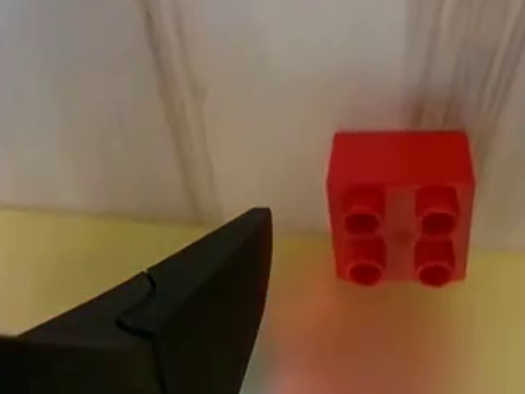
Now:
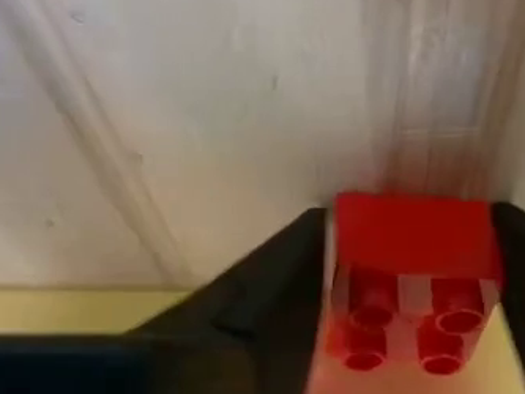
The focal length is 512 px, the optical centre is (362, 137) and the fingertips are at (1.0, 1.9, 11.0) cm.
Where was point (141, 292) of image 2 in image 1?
[166, 225]
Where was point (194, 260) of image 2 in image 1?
[224, 199]
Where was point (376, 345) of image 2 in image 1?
[374, 256]
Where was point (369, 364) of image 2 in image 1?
[371, 279]
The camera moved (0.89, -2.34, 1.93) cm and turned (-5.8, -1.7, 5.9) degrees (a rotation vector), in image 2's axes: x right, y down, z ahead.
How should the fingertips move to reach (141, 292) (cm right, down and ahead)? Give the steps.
In image 1: (166, 225)
Lens distortion: small
Corrected for the turn = (166, 225) rotated by (5.8, 1.7, -5.9) degrees = (193, 190)
Parallax in y = 190 - 292 = -102 px
Pixels from centre = 190 - 137 = 53 px
Depth = (focal length * move down - pixels from centre * move ahead) / parallax = (512 * (-2.34) - 53 * 1.93) / (-102) = (-1198.08 - 102.29) / (-102) = -1300.37 / (-102) = 12.7 cm
Right of the camera = (x - centre x) * depth / focal length = (141 - 362) * 12.7 / 512 = -5.5 cm
Down from the camera = (y - centre y) * depth / focal length = (292 - 137) * 12.7 / 512 = 3.8 cm
From the fingertips = (right, down, depth) - fingertips = (-5.5, 3.8, 12.7) - (1.0, 1.9, 11.0) = (-6.5, 1.9, 1.7) cm
Between the fingers? no
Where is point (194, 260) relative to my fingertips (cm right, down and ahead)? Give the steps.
In image 1: (224, 199)
Lens distortion: small
Corrected for the turn = (224, 199) rotated by (5.8, 1.7, -5.9) degrees = (246, 160)
Parallax in y = 160 - 260 = -100 px
Pixels from centre = 160 - 137 = 23 px
Depth = (focal length * move down - pixels from centre * move ahead) / parallax = (512 * (-2.34) - 23 * 1.93) / (-100) = (-1198.08 - 44.39) / (-100) = -1242.47 / (-100) = 12.4 cm
Right of the camera = (x - centre x) * depth / focal length = (194 - 362) * 12.4 / 512 = -4.1 cm
Down from the camera = (y - centre y) * depth / focal length = (260 - 137) * 12.4 / 512 = 3.0 cm
From the fingertips = (right, down, depth) - fingertips = (-4.1, 3.0, 12.4) - (1.0, 1.9, 11.0) = (-5.1, 1.1, 1.4) cm
Between the fingers? no
